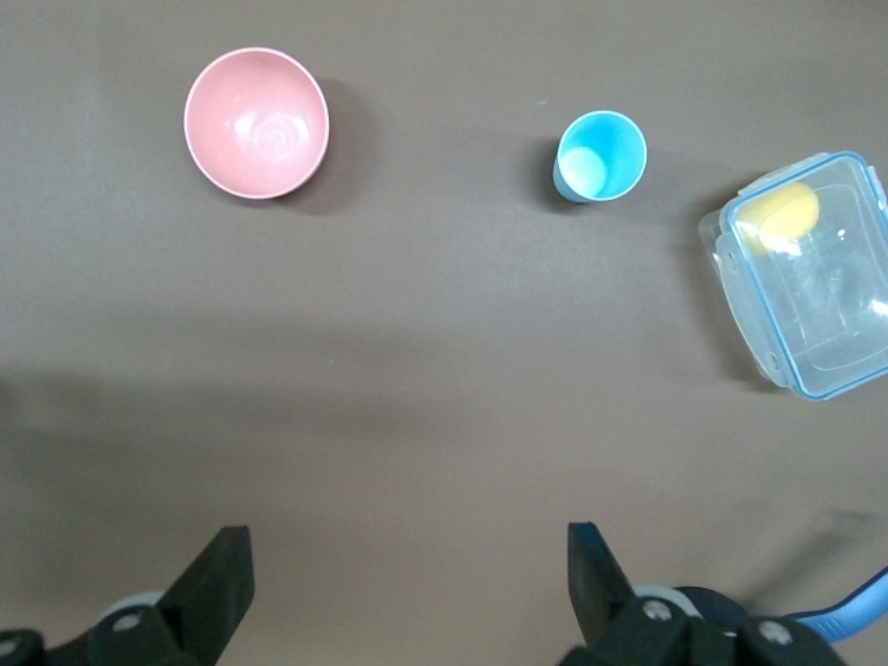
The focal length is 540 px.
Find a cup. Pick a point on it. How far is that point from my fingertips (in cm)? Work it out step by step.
Where the fingertips would meet: at (412, 530), depth ≈ 16.4 cm
Cup: at (602, 149), depth ≈ 51.8 cm
Ahead = object depth - fingertip depth = 51.8 - 16.4 = 35.4 cm
Right of the fingertips ≈ 16.1 cm
Down from the fingertips ≈ -24.0 cm
Straight-line distance = sqrt(ahead^2 + right^2 + down^2) = sqrt(35.4^2 + 16.1^2 + (-24.0)^2) = 45.7 cm
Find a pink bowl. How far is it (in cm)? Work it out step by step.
Location: (257, 118)
Opposite edges: (256, 47), (256, 197)
Size in pixels = 197 - 47 = 150 px
Real size ≈ 13.4 cm
Distance = focal length * real size / size in pixels = 540 * 13.4 / 150 = 48.2 cm
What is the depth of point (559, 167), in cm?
48.0
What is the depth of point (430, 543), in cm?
57.8
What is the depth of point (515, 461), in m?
0.566
